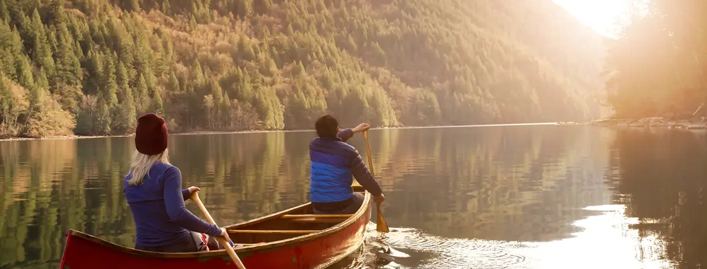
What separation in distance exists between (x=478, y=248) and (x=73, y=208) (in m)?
13.2

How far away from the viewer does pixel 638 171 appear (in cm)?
2862

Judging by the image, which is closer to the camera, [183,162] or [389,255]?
[389,255]

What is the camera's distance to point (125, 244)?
1511 centimetres

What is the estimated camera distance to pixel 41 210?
20707mm

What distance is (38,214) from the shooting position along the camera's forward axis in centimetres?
1990

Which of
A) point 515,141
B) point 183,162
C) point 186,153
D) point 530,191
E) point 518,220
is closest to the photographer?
point 518,220

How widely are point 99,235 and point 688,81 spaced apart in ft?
245

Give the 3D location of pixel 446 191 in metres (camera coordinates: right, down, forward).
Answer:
(3.37, 2.07, 24.74)

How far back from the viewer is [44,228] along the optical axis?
56.8 feet

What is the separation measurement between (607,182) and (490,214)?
9322mm

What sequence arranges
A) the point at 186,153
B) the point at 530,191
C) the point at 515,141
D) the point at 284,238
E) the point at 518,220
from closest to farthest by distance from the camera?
the point at 284,238, the point at 518,220, the point at 530,191, the point at 186,153, the point at 515,141

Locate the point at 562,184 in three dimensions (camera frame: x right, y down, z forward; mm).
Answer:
(7906, 1900, 25561)

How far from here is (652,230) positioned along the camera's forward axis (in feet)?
49.4

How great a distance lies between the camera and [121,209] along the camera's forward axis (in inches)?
820

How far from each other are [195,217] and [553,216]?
11861 mm

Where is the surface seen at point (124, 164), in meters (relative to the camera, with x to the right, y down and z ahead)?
(-14.11, 1.83, 42.47)

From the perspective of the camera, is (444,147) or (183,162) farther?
(444,147)

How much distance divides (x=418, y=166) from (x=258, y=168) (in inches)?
343

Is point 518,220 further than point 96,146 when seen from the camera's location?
No

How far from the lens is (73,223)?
18.2m

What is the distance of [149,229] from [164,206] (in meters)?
0.49

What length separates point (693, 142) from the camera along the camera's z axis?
46.6 metres
